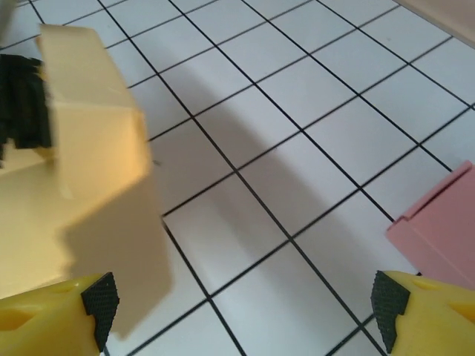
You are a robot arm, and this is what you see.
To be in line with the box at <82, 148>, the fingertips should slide 0.08 m left.
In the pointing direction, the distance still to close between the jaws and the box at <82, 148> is 0.06 m.
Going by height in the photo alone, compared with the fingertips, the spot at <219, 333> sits lower.
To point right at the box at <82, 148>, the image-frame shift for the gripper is up.
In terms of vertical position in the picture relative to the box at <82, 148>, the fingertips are further down.
